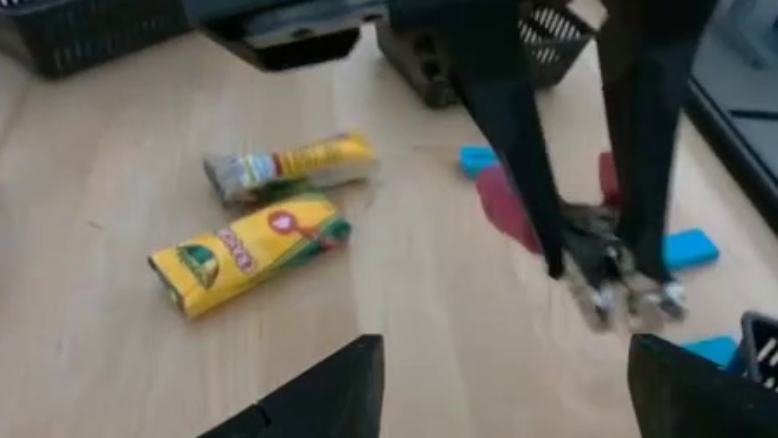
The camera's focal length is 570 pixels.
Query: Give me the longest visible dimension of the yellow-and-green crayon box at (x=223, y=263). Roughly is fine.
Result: 4 inches
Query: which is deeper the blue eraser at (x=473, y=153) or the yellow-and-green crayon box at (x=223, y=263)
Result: The blue eraser
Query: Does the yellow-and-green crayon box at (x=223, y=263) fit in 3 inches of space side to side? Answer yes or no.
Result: Yes
